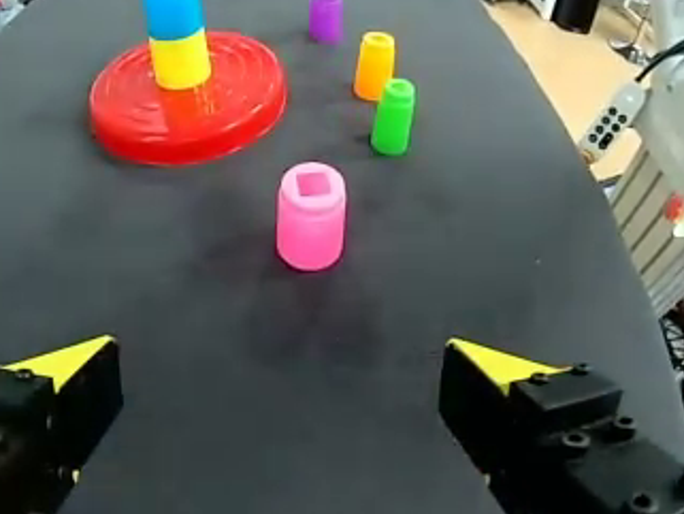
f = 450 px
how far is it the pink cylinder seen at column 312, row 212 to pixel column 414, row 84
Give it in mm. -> roughly 229 millimeters
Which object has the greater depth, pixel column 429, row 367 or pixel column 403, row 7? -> pixel column 403, row 7
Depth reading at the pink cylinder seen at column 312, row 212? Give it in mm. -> roughly 231 millimeters
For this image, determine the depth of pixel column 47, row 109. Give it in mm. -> roughly 336 millimeters
